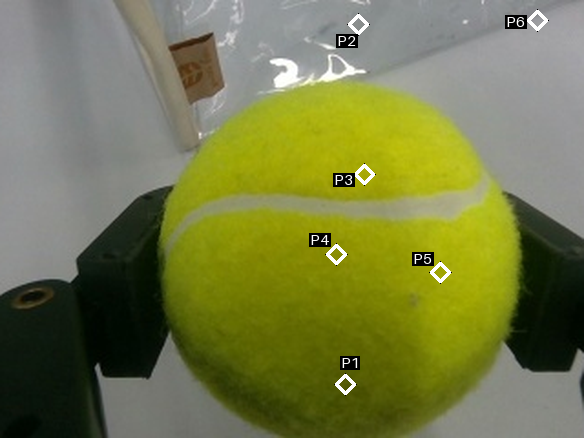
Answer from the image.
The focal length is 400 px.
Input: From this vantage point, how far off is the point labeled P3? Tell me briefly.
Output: Looks like 61 mm.
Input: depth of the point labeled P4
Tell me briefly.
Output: It's 58 mm away.
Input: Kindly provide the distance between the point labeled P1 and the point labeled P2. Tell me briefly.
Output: About 197 mm, straight-line.
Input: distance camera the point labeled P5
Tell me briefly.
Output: The camera is 60 mm from the point labeled P5.
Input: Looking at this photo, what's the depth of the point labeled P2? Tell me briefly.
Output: Around 207 mm.
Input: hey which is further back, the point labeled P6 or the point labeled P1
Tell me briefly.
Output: It's the point labeled P6.
